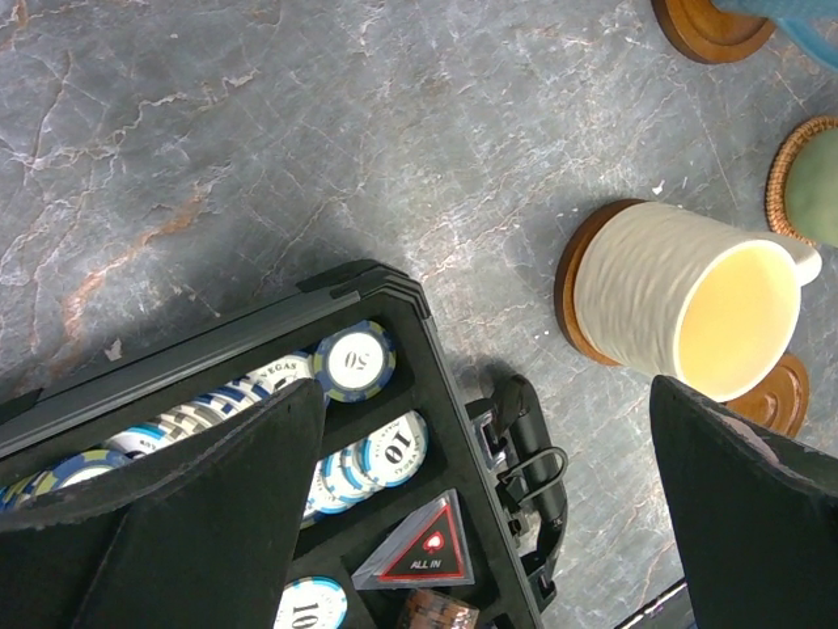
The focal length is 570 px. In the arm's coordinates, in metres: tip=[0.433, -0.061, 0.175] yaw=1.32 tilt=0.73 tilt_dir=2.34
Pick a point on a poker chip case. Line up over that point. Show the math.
Poker chip case: at (5, 442)
Where the gripper would land: (376, 296)
Gap right in the picture ≈ -0.137 m
Gap up in the picture ≈ -0.038 m
Picture right, in the arm's axes = (cos(yaw), sin(yaw)) = (cos(1.32), sin(1.32)) = (0.248, 0.969)
Picture up, in the arm's axes = (-sin(yaw), cos(yaw)) = (-0.969, 0.248)
Move = gap right × picture right + gap up × picture up = -0.137 × (0.248, 0.969) + (-0.038) × (-0.969, 0.248) = (0.003, -0.142) m
Target = tip + move = (0.433, -0.061) + (0.003, -0.142) = (0.436, -0.203) m
Length of the move = √(0.003² + (-0.142)²) = 0.142 m
Already lined up (within 0.02 m)? 0.142 ≥ 0.02, so no
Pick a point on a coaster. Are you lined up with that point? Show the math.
Coaster: at (715, 36)
Where the gripper would land: (376, 296)
Gap right in the picture ≈ 0.226 m
Gap up in the picture ≈ 0.128 m
Picture right, in the arm's axes = (cos(yaw), sin(yaw)) = (cos(1.32), sin(1.32)) = (0.248, 0.969)
Picture up, in the arm's axes = (-sin(yaw), cos(yaw)) = (-0.969, 0.248)
Move = gap right × picture right + gap up × picture up = 0.226 × (0.248, 0.969) + 0.128 × (-0.969, 0.248) = (-0.068, 0.251) m
Target = tip + move = (0.433, -0.061) + (-0.068, 0.251) = (0.365, 0.190) m
Length of the move = √((-0.068)² + 0.251²) = 0.260 m
Lined up (within 0.02 m)? 0.260 ≥ 0.02, so no
